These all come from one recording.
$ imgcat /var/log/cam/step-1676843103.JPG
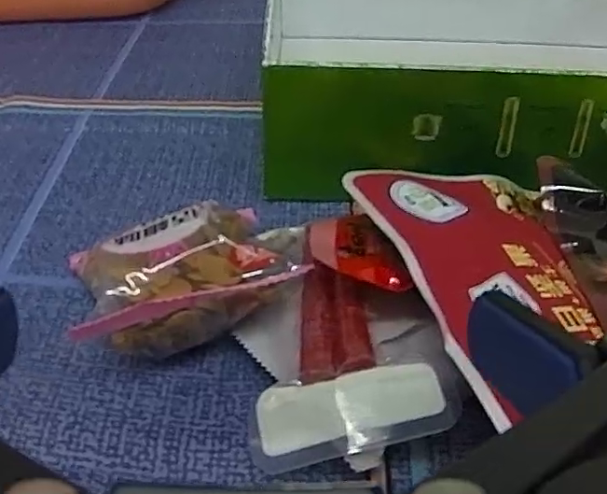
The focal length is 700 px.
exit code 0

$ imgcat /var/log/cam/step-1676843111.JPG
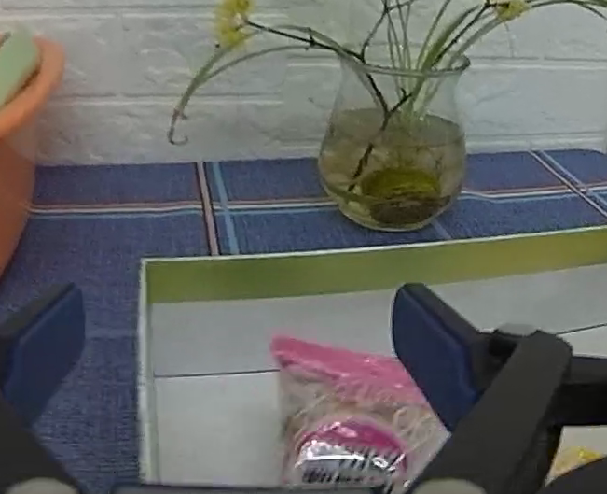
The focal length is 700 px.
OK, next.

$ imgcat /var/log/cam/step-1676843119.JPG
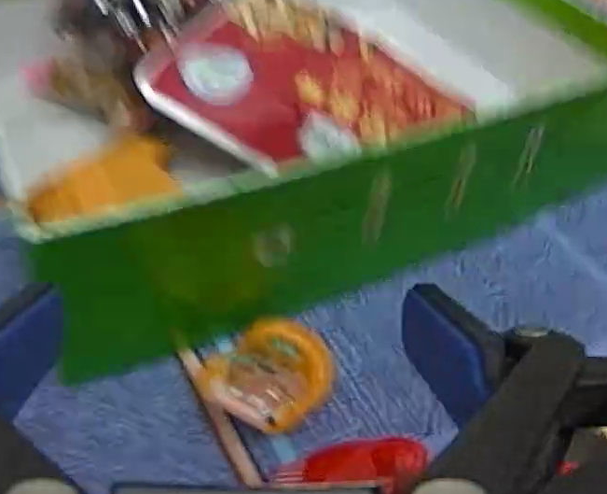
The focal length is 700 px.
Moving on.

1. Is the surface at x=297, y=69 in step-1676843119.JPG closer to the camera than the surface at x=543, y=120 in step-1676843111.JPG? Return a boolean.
True
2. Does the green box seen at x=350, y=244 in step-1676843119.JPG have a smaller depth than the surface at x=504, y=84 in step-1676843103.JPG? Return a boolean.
True
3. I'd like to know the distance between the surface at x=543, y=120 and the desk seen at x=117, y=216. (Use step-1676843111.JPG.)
About 41.8 cm
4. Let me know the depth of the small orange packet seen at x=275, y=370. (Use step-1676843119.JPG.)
About 21.8 cm
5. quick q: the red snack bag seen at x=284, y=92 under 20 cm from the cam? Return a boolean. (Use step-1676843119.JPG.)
False
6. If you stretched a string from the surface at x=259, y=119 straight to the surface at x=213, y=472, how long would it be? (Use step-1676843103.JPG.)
About 23.3 cm
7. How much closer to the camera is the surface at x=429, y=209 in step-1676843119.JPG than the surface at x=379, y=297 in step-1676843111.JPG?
9.4 cm
